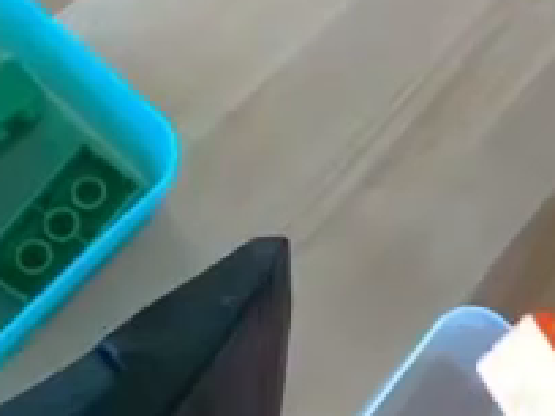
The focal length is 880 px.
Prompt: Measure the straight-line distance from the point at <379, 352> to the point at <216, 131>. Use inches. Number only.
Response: 4.9

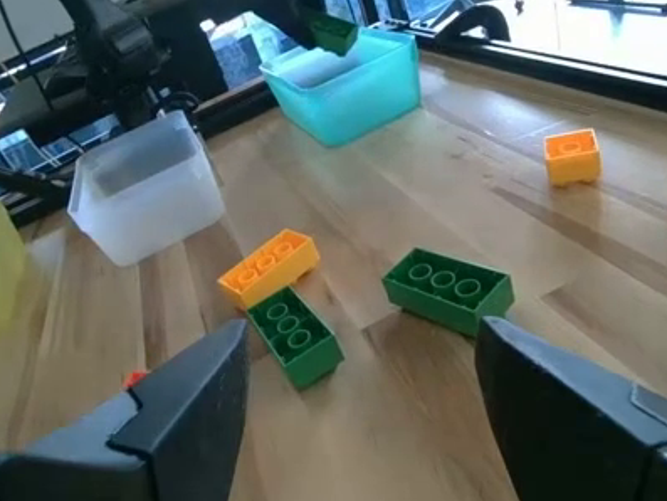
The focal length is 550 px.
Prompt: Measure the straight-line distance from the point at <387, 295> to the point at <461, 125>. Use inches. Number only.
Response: 9.3

